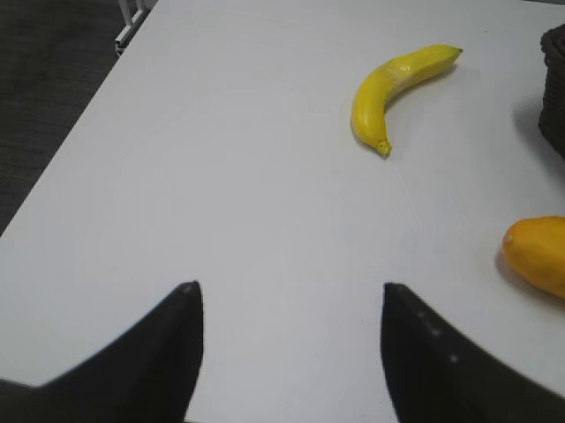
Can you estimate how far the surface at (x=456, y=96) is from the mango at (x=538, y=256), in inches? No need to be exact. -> Roughly 9 inches.
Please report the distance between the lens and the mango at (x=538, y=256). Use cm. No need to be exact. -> That's 32 centimetres.
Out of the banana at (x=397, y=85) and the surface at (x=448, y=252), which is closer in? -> The surface at (x=448, y=252) is in front.
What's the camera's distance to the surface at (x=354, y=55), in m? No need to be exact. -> Close to 0.55 metres.
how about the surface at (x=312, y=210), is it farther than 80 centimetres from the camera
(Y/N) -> N.
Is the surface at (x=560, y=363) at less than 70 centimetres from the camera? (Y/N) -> Y.
